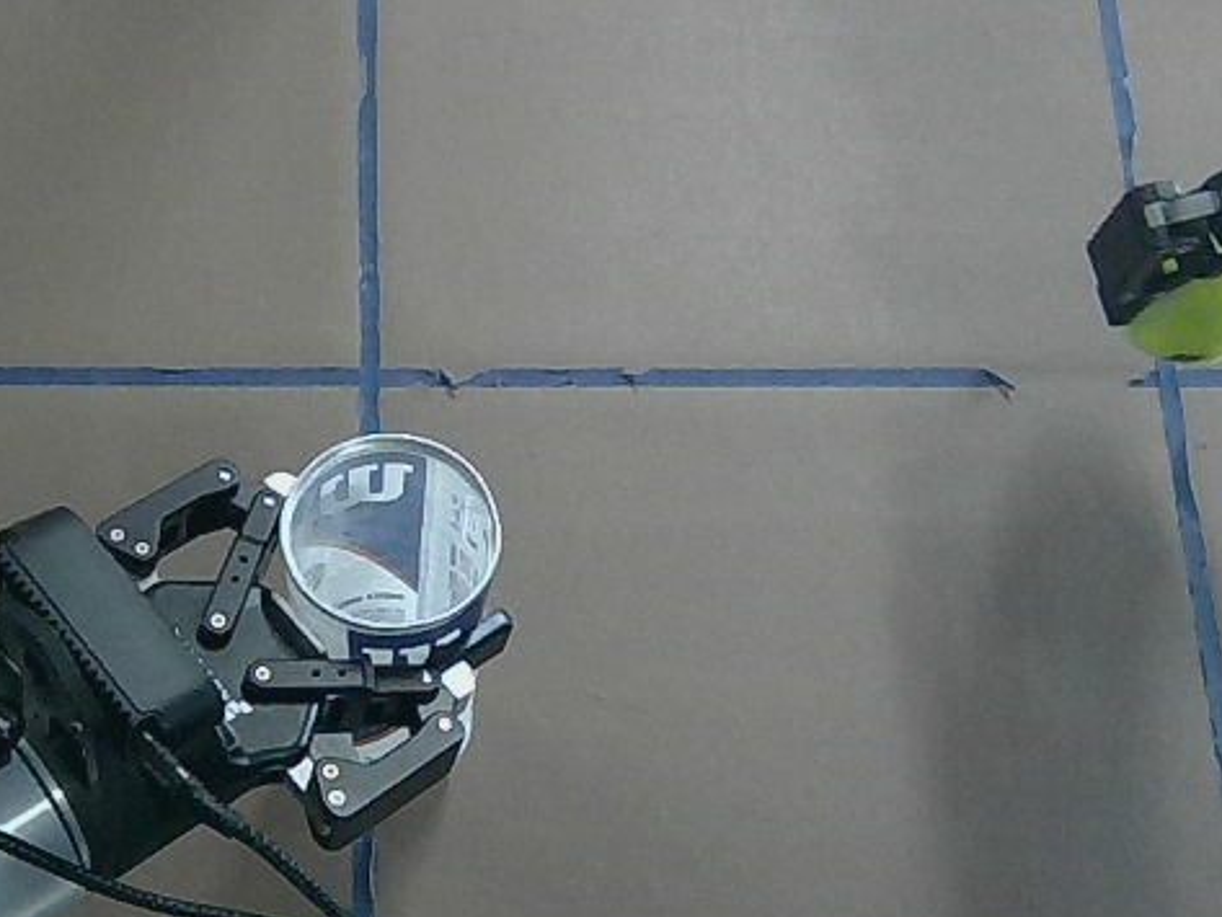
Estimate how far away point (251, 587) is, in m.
0.638
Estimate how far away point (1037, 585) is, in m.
0.862
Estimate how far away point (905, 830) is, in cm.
81.9
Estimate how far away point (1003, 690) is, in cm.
84.3
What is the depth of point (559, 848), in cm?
81.6
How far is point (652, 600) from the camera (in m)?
0.857
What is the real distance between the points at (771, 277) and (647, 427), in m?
0.111
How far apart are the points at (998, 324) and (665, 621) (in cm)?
23.6
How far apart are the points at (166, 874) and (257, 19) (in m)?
0.468
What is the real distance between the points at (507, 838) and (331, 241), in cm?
32.3
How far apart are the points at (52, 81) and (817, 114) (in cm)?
40.5
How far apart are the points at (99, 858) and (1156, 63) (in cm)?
73.6
